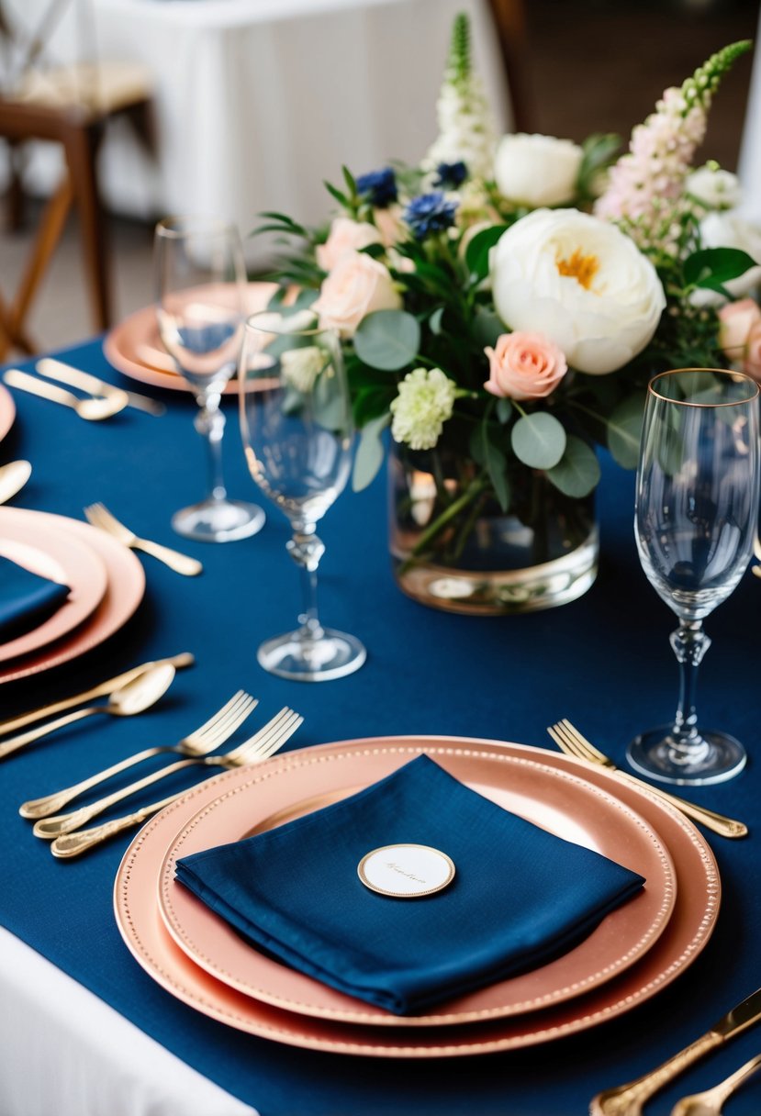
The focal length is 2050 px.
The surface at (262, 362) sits 129.4cm from the camera.
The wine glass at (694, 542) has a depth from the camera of 117.0cm.
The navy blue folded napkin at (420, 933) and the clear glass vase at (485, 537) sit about 40.2cm from each other.
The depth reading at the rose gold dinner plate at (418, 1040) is 98.3cm.
